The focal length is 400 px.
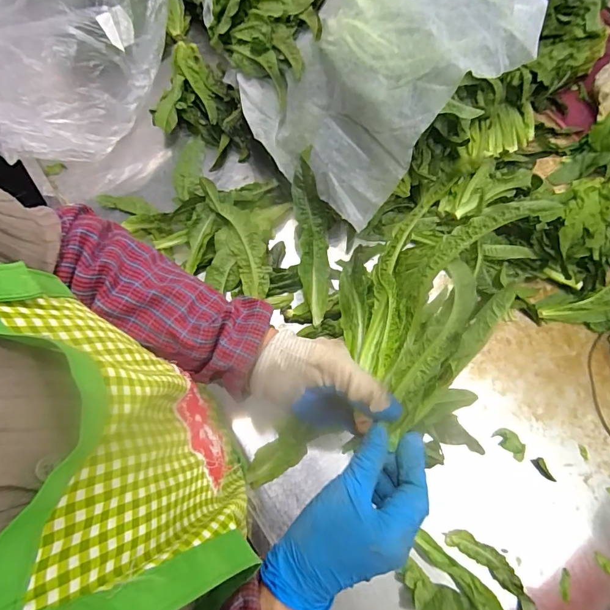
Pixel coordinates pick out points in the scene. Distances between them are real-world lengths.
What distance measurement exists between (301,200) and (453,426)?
14.74 inches

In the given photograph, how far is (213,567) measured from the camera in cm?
22.5

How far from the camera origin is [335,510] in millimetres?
287

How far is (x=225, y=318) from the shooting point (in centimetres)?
34.3

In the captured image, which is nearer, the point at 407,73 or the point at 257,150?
the point at 407,73

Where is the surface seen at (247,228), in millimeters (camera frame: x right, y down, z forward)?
(-84, -112, 579)

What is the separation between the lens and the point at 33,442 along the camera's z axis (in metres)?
0.19

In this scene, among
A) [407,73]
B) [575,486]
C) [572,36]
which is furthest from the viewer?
[572,36]

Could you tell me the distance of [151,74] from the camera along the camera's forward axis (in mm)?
669

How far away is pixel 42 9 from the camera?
57.1 cm

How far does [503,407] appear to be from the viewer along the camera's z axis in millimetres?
538

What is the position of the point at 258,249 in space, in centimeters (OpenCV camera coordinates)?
(-6.7, -8.1, 57.2)

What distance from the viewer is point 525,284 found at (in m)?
0.60

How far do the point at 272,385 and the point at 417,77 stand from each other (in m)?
0.38

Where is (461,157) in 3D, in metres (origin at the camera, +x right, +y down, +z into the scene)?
(0.227, -0.213, 0.567)

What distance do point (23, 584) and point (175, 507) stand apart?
0.09m

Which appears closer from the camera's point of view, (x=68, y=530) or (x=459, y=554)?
(x=68, y=530)

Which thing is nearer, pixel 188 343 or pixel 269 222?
pixel 188 343

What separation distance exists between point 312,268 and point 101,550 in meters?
0.41

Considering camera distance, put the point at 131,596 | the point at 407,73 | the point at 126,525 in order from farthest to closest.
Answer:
the point at 407,73
the point at 126,525
the point at 131,596

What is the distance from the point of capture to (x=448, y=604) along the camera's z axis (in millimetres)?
458

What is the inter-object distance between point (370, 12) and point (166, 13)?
426mm

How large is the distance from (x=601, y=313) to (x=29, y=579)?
69.2 cm
